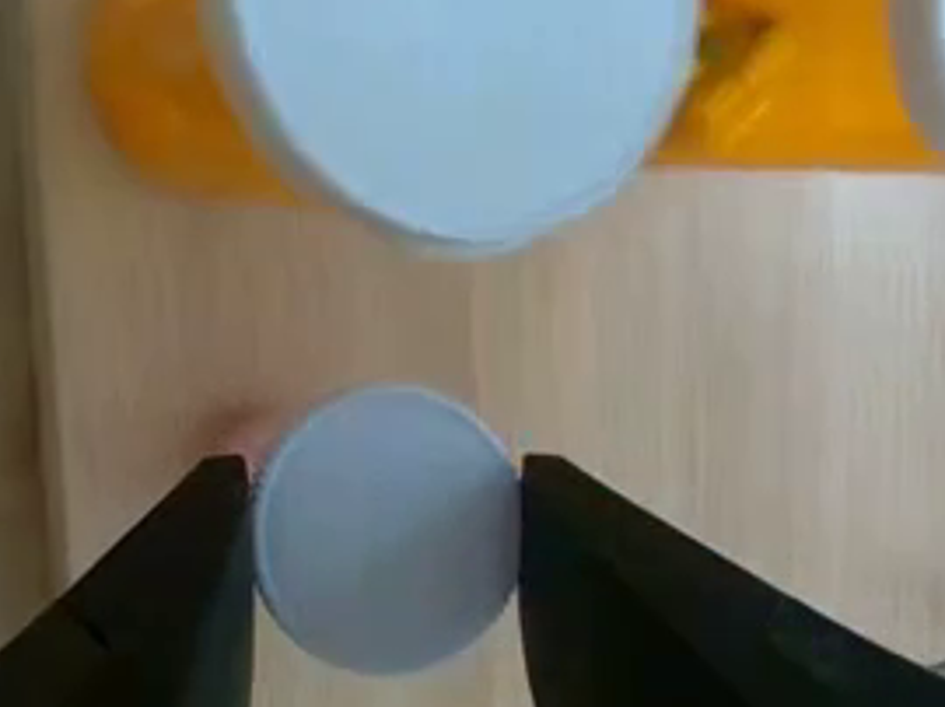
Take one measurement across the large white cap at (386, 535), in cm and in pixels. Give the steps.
True size ≈ 2.5 cm
Endpoints: (386, 386), (386, 673)
Size in pixels = 673 - 386 = 287 px
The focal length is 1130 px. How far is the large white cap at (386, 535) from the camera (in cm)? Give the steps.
Distance = focal length × true size / size in pixels = 1130 × 2.5 / 287 = 9.8 cm
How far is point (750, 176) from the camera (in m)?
0.19
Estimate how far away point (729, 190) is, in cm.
19.1
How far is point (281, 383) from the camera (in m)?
0.16
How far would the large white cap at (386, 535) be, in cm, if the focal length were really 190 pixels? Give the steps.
Distance = focal length × true size / size in pixels = 190 × 2.5 / 287 = 1.7 cm
